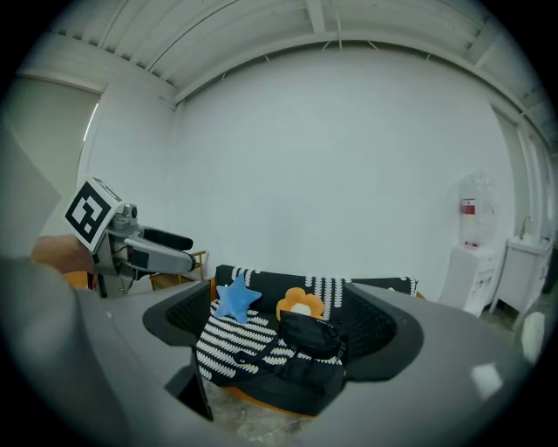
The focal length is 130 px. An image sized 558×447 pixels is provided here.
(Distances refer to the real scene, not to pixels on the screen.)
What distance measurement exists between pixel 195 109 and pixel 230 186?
1239 mm

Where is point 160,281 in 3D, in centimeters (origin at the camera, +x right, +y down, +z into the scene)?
(-120.3, 61.6, 102.0)

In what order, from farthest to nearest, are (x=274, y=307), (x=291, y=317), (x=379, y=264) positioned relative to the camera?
1. (x=274, y=307)
2. (x=379, y=264)
3. (x=291, y=317)

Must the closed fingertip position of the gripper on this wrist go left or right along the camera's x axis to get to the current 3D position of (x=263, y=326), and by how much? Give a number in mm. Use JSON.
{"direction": "left", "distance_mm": 79}

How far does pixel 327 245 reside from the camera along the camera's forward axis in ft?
2.62

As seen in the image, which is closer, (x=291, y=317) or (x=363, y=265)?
(x=291, y=317)

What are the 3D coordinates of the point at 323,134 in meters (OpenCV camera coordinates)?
(0.301, -0.578, 0.760)

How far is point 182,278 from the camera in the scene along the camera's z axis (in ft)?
3.82

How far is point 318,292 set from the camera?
2.470 feet

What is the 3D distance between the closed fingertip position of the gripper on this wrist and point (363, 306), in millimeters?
74

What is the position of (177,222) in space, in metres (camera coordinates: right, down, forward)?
(-1.135, 0.006, 1.281)

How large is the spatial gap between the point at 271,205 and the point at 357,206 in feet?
1.82

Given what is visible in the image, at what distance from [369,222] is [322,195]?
1.102ft

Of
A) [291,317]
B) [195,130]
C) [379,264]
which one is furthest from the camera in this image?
[195,130]

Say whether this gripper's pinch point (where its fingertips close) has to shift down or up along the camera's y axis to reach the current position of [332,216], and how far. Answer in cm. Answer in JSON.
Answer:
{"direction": "up", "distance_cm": 8.2}

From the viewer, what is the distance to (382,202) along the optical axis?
2.201 ft

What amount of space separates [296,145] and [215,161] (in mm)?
720

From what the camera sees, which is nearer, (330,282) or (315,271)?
(330,282)

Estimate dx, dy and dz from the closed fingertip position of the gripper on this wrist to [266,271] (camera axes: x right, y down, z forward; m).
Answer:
(-0.079, 0.316, 0.840)

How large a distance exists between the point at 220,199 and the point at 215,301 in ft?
2.75

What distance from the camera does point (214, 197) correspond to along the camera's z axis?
1.07 metres

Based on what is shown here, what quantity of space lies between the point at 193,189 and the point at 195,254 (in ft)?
2.12

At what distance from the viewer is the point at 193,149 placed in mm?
1152

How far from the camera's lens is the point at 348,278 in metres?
0.76

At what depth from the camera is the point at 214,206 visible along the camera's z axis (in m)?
1.07

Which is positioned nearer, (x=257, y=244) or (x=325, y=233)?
(x=325, y=233)

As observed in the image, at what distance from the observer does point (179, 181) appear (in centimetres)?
124.2
